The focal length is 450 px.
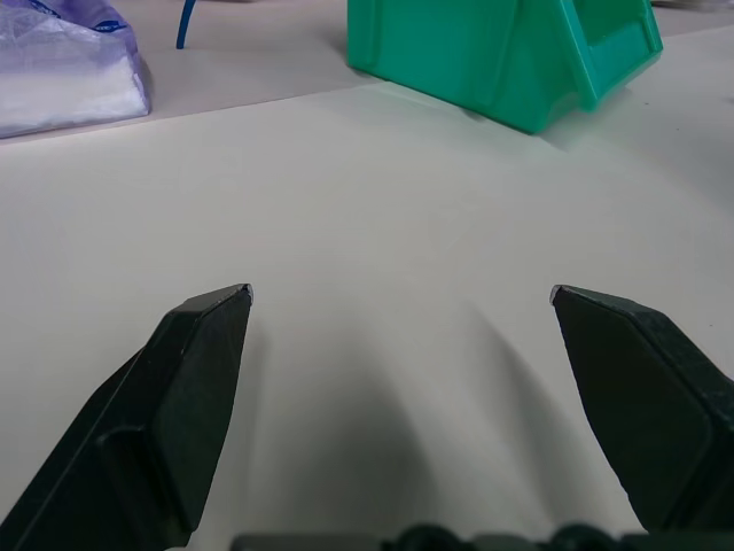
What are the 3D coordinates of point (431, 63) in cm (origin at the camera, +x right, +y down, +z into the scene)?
(3.7, -12.1, 25.4)

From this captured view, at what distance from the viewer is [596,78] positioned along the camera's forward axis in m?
0.205

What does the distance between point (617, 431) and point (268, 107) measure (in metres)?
0.229

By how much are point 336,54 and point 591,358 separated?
28.9cm

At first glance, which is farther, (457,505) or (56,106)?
(56,106)

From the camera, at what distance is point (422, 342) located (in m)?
0.135

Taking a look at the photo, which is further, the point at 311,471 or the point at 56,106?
the point at 56,106

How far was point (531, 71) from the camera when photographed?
0.217 metres

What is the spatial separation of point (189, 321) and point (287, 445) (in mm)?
48

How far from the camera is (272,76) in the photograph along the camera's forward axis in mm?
280

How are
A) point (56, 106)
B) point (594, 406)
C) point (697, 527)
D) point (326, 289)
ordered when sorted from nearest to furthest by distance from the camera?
point (697, 527), point (594, 406), point (326, 289), point (56, 106)

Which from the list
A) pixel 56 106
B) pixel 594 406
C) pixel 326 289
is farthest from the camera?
pixel 56 106

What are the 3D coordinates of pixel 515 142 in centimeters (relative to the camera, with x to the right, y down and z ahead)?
(7.8, -7.1, 23.5)

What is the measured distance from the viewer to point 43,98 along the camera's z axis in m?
0.198

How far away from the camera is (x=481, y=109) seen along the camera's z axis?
0.250m

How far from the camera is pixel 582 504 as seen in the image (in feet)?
0.335

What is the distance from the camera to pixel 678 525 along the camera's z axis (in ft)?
0.211

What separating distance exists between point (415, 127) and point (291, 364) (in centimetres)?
16.2

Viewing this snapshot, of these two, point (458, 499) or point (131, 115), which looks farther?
point (131, 115)

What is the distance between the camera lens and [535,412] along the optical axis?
0.120 metres

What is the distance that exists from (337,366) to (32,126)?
188mm

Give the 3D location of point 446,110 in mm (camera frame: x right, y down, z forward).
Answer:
(46, -96, 258)
